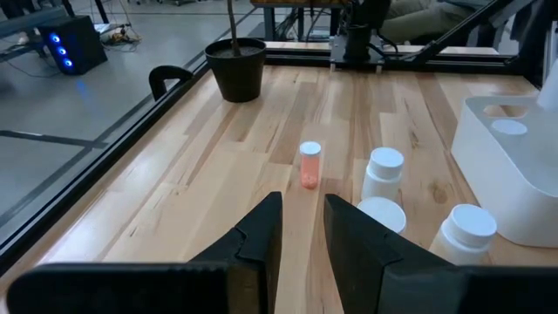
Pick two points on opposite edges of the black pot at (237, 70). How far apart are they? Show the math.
Actual size ≈ 9.5 cm
Edge pixels: (213, 70), (262, 70)
Size in the image = 262 − 213 = 49 px
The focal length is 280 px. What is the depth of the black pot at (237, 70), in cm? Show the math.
Distance from the camera = focal length × actual size ÷ size in the image = 280 × 9.5 ÷ 49 = 54.3 cm
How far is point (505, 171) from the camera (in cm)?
29.3
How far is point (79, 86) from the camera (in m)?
2.717
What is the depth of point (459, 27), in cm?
58.7
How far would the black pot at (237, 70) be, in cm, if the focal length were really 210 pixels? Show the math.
Distance from the camera = focal length × actual size ÷ size in the image = 210 × 9.5 ÷ 49 = 40.7 cm
